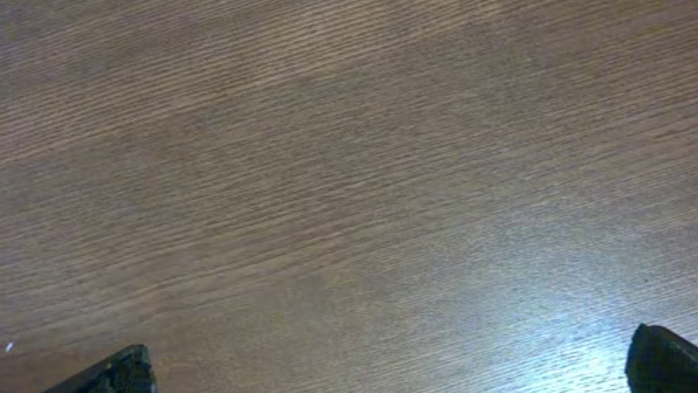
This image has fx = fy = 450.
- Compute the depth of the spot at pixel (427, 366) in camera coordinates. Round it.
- 0.25 meters
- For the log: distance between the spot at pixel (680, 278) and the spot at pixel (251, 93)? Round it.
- 0.26 meters
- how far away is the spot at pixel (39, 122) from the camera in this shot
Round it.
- 0.25 meters
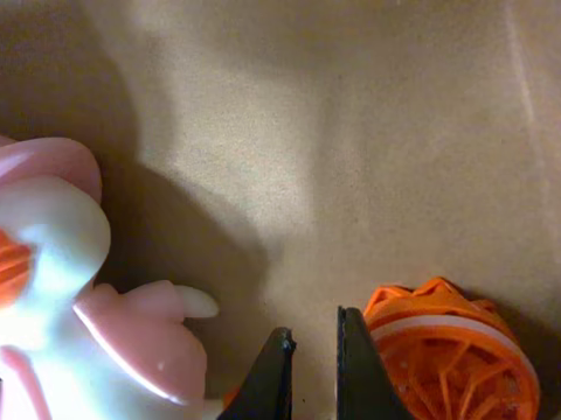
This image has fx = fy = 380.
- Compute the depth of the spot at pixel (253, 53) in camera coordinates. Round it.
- 0.10 meters
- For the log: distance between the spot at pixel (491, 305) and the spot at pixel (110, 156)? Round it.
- 0.12 meters
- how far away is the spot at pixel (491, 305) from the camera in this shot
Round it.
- 0.11 meters
